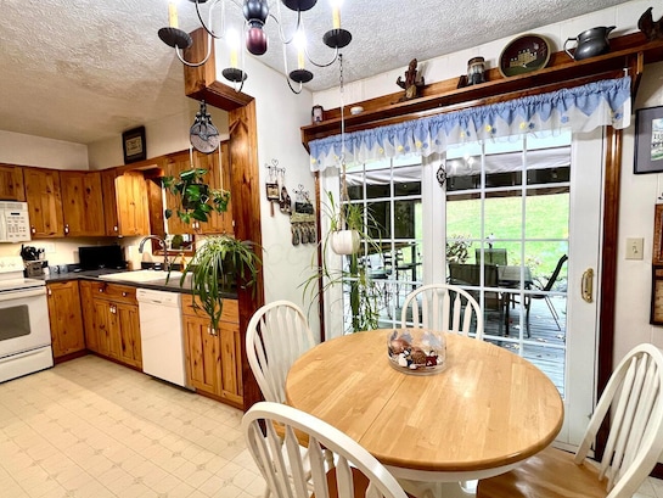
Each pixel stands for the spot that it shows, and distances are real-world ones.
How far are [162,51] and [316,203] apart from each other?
1416 mm

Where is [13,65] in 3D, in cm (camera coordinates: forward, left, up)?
(214, 207, 120)

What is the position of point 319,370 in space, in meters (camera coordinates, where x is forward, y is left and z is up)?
(1.28, 0.05, -0.50)

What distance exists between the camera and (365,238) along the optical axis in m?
2.33

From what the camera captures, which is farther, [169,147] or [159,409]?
[169,147]

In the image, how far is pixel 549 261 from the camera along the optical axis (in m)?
1.89

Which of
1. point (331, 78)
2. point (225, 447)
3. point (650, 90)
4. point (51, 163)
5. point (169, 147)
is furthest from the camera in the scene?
point (51, 163)

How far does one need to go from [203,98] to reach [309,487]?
2.25 meters

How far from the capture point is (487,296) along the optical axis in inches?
82.4

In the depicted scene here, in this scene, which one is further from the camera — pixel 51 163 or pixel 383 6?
pixel 51 163

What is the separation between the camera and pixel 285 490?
2.54 feet

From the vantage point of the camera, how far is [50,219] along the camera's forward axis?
3.55m

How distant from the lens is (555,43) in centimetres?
179

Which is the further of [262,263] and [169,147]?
[169,147]

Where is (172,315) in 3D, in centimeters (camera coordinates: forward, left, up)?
(262, 130, -55)

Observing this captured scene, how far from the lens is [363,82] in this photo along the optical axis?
95.2 inches

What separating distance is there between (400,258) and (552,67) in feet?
4.73

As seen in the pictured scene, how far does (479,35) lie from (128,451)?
3.39m

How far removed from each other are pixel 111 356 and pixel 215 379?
5.30 ft

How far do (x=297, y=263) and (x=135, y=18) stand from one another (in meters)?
1.71

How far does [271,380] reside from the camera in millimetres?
1505

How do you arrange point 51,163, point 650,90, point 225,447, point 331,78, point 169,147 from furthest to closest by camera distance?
point 51,163 > point 169,147 > point 331,78 > point 225,447 > point 650,90

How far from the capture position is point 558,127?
5.65 feet
